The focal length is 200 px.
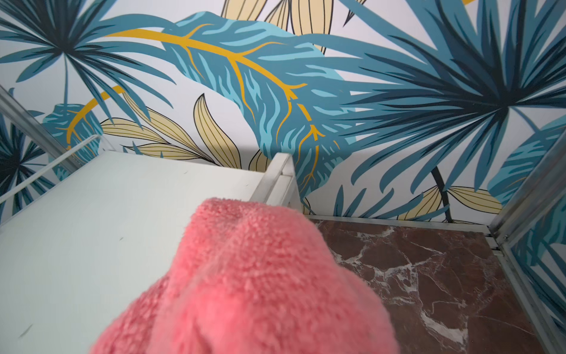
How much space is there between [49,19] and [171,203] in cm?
49.5

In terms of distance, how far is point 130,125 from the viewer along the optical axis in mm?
504

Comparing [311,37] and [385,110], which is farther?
[385,110]

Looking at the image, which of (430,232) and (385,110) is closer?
(385,110)

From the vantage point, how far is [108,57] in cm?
39.6

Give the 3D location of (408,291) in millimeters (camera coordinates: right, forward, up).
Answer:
(248, 410, -212)

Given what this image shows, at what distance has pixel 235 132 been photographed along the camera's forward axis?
460 mm

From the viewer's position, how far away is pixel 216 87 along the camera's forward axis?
1.306 feet

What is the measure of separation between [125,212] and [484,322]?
565mm

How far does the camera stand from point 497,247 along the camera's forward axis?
45.4 cm

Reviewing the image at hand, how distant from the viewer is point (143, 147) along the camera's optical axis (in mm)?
548

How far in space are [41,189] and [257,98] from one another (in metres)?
0.736

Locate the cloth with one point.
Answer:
(259, 277)

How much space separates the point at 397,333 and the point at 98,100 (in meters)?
0.789

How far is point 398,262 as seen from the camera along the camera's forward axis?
44.9cm

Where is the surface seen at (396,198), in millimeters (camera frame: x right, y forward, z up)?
(273, 495, -47)

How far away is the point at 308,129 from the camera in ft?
1.378

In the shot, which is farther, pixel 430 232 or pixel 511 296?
pixel 430 232
